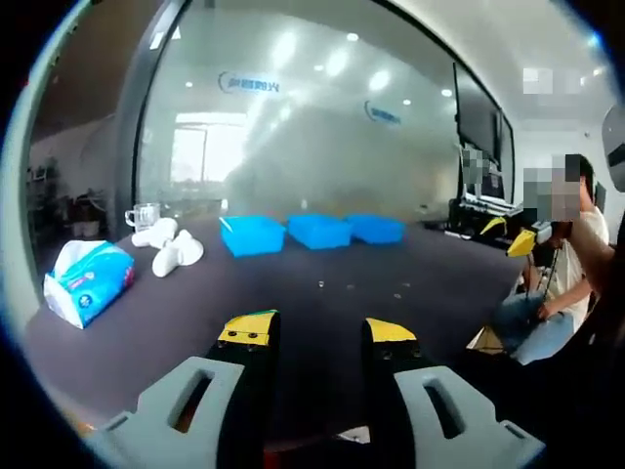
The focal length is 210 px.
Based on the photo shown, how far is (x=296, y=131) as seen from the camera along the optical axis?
0.739 metres

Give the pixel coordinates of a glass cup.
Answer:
(146, 215)

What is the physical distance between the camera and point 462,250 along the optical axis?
502mm

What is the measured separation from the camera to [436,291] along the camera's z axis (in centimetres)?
27.6

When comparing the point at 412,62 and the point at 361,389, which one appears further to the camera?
the point at 412,62

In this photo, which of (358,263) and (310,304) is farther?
(358,263)

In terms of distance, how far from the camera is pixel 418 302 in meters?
0.249

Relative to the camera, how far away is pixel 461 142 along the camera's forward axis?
77.4 cm

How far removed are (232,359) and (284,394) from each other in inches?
3.49

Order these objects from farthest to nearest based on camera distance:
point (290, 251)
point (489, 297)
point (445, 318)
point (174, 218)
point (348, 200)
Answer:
point (348, 200)
point (174, 218)
point (290, 251)
point (489, 297)
point (445, 318)

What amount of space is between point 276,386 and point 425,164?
1.268 m

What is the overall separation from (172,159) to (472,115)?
4.116 ft

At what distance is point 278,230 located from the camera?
423 mm

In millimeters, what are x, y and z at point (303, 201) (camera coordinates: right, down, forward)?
(-60, -98, 816)

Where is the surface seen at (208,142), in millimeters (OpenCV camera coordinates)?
(-389, -298, 617)

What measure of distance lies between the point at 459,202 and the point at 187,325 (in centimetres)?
95.1

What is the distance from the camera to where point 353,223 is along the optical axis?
62.2 centimetres

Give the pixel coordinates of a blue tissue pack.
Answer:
(86, 282)

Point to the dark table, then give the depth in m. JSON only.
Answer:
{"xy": [292, 304], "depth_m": 0.243}

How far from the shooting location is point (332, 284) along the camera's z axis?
0.303m
